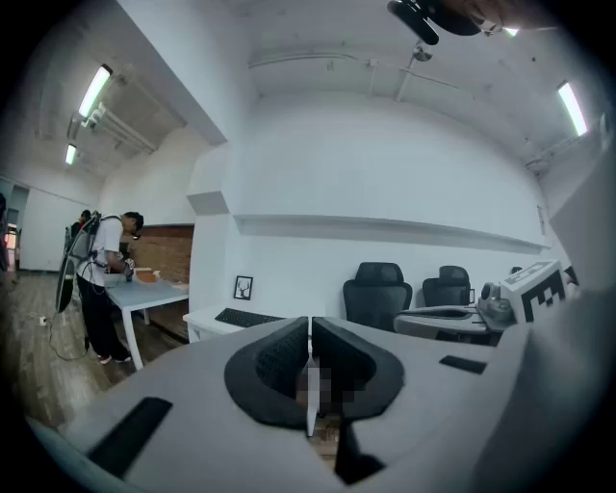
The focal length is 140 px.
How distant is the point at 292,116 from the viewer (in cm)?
119.0

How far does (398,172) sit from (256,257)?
143.7 cm

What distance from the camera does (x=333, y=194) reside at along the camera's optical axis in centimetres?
106.9

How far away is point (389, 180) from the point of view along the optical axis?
3.407 ft

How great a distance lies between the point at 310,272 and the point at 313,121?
4.699ft

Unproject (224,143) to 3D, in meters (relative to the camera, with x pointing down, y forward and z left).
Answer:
(-0.920, 1.044, 0.755)

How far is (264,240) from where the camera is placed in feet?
4.116

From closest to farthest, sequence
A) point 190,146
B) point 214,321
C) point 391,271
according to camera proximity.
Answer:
point 214,321 → point 391,271 → point 190,146

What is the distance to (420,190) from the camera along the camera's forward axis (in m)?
1.006

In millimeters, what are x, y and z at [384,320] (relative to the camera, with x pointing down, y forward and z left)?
(541, 917, -551)

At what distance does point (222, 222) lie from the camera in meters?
1.112

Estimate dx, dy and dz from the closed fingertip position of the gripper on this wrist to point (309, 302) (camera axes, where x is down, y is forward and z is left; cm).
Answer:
(41.8, 104.1, 0.1)

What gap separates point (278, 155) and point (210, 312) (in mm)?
1325

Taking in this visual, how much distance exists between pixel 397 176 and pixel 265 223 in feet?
4.016

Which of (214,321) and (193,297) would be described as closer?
(214,321)

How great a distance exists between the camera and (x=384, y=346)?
0.059m

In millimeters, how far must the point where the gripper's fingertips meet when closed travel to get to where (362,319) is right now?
1054

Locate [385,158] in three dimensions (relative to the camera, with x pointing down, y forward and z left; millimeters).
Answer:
(-758, 1060, -665)

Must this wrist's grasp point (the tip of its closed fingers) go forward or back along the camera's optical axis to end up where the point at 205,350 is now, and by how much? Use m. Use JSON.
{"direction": "back", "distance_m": 0.058}

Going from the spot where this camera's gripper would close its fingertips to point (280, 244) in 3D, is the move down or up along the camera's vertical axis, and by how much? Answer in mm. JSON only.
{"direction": "up", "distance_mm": 68}

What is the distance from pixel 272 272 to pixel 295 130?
4.410ft

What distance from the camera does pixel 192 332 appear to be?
0.647 meters

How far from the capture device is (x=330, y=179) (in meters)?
1.082

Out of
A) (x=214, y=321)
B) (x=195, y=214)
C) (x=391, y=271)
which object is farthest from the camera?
(x=195, y=214)

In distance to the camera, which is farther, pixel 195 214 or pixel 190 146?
pixel 190 146

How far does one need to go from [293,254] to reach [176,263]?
140.8 cm

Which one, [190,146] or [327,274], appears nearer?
[327,274]
